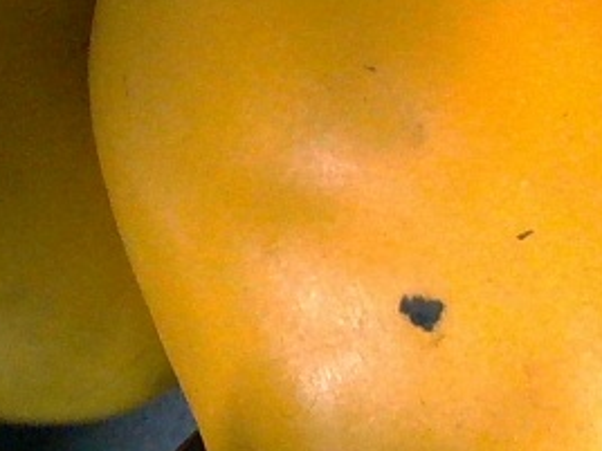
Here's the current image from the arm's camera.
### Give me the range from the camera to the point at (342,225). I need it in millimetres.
65 millimetres

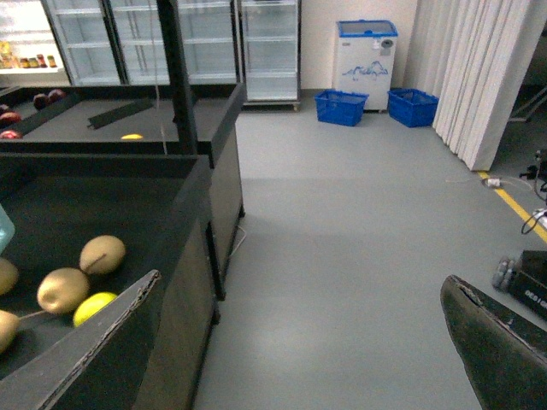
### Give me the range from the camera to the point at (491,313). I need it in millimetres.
80 millimetres

